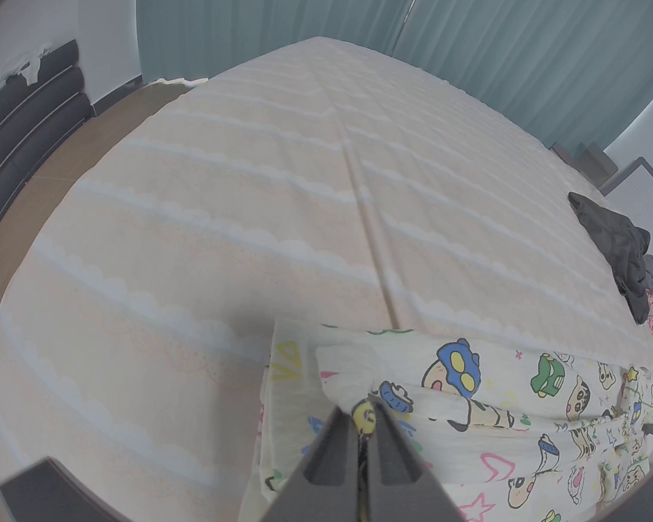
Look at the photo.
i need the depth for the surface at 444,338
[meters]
Close to 0.124 m.
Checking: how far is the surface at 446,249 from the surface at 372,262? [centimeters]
8.7 cm
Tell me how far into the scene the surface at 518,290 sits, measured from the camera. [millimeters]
The surface at 518,290 sits about 196 mm away.
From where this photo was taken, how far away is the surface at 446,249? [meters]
It's about 0.204 m away.
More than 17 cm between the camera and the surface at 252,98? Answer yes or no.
Yes
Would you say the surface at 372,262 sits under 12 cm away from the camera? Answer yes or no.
No
